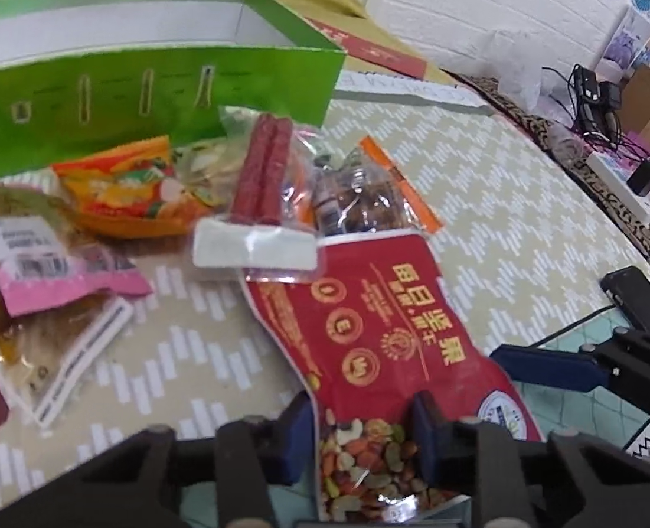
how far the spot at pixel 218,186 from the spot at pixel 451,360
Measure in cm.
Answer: Looks like 13.0 cm.
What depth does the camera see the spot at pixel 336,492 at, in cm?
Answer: The depth is 12.9 cm.
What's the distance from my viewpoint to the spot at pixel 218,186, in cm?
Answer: 20.3 cm.
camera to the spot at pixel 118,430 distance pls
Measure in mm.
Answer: 141 mm.
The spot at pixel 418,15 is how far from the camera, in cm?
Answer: The spot at pixel 418,15 sits about 78.8 cm away.
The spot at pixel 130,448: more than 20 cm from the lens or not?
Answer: no
